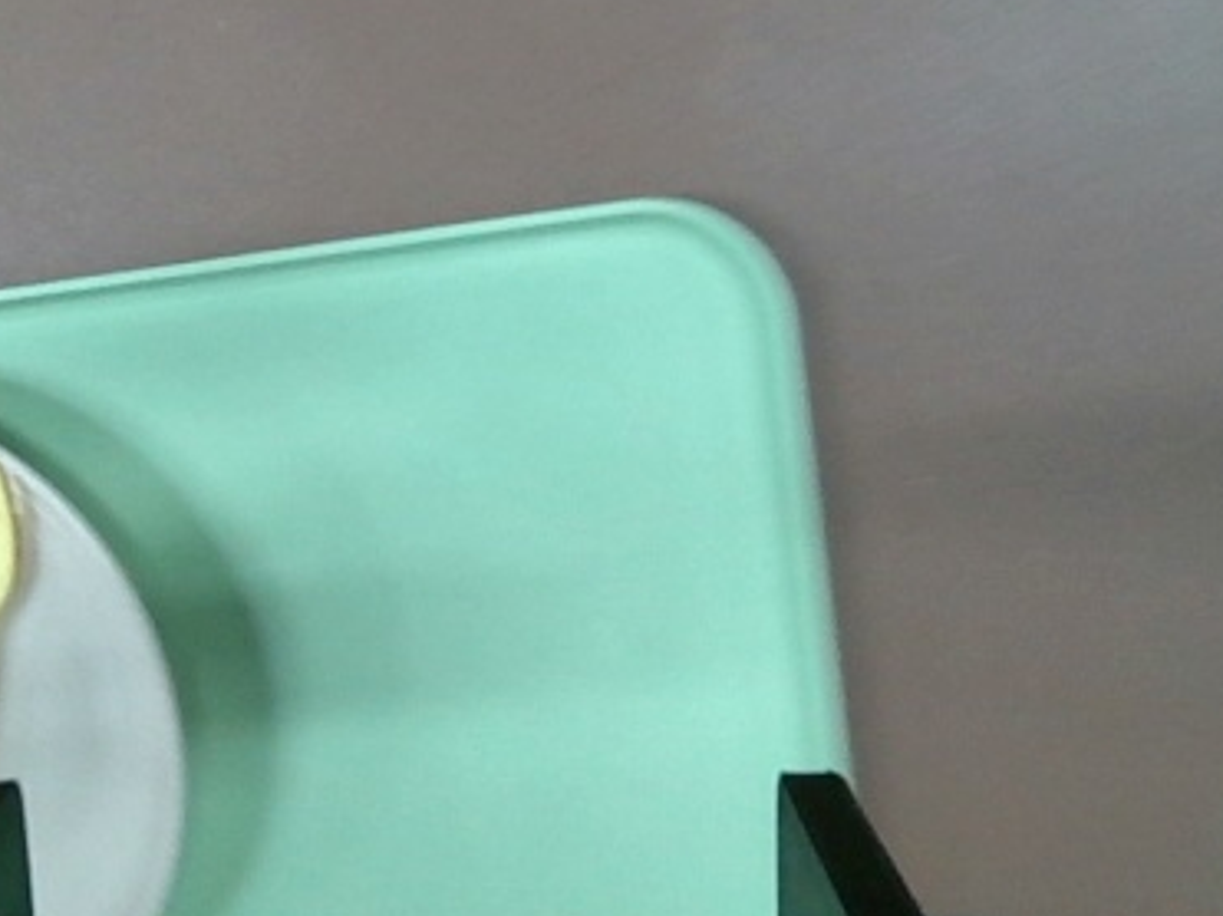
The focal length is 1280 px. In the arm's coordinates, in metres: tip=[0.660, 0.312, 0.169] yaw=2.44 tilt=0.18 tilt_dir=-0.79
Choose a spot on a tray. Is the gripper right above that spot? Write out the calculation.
Tray: at (456, 502)
Spot straight below the gripper: (560, 499)
Error right in the image ≈ -0.028 m
Error up in the image ≈ -0.001 m
Image right, in the arm's axes = (cos(yaw), sin(yaw)) = (cos(2.44), sin(2.44)) = (-0.764, 0.645)
Image up, in the arm's axes = (-sin(yaw), cos(yaw)) = (-0.645, -0.764)
Move = error right × image right + error up × image up = -0.028 × (-0.764, 0.645) + (-0.001) × (-0.645, -0.764) = (0.022, -0.017) m
Target = tip + move = (0.660, 0.312) + (0.022, -0.017) = (0.682, 0.295) m
Distance to move = √(0.022² + (-0.017)²) = 0.028 m
Lined up (within 0.02 m)? 0.028 ≥ 0.02, so no
